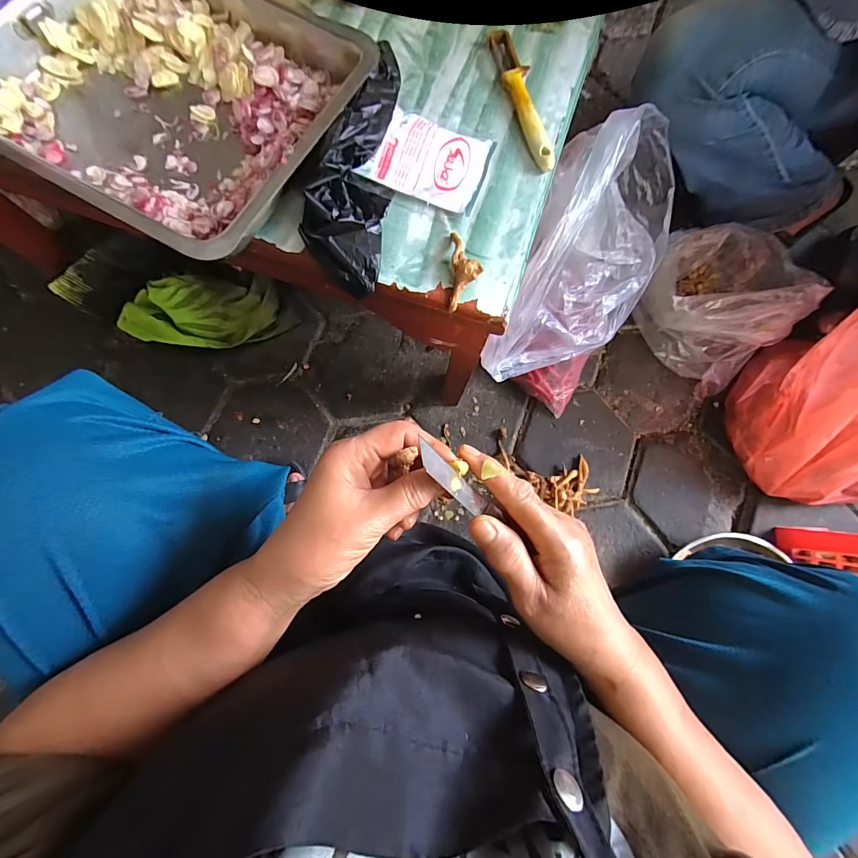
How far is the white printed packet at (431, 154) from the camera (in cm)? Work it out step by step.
Edge pixels: (381, 143), (481, 181)
Physical size ~ 10.4 cm
Size in the image = sqrt((481 - 381)**2 + (181 - 143)**2) = 107 px
Focal length ~ 400 px
Distance = focal length * physical size / size in the image = 400 * 10.4 / 107 = 38.9 cm
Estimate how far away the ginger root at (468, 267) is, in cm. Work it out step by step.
Edge pixels: (454, 232), (452, 312)
Physical size ~ 7.4 cm
Size in the image = sqrt((454 - 452)**2 + (312 - 232)**2) = 80 px
Distance = focal length * physical size / size in the image = 400 * 7.4 / 80 = 37.0 cm
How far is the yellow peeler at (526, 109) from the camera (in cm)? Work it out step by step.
Edge pixels: (499, 29), (547, 173)
Physical size ~ 15.7 cm
Size in the image = sqrt((547 - 499)**2 + (173 - 29)**2) = 152 px
Distance = focal length * physical size / size in the image = 400 * 15.7 / 152 = 41.3 cm
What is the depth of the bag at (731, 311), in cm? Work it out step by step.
Edge pixels: (655, 358), (776, 238)
Physical size ~ 29.7 cm
Size in the image = sqrt((776 - 655)**2 + (358 - 238)**2) = 170 px
Distance = focal length * physical size / size in the image = 400 * 29.7 / 170 = 69.9 cm
